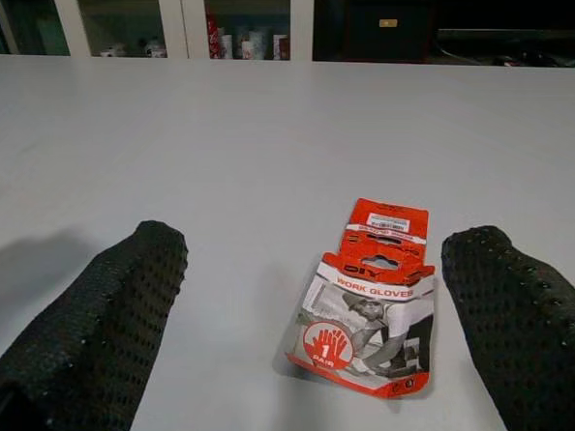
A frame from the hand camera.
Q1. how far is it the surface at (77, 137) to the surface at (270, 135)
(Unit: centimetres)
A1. 19.7 centimetres

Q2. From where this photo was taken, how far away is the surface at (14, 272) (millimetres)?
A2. 217 millimetres

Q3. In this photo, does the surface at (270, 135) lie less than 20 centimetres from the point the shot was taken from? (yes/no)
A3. No

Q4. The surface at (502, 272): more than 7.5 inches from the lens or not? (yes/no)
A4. No

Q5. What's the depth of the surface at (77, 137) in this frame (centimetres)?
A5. 39.6 centimetres

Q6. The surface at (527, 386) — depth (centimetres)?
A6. 6.9 centimetres

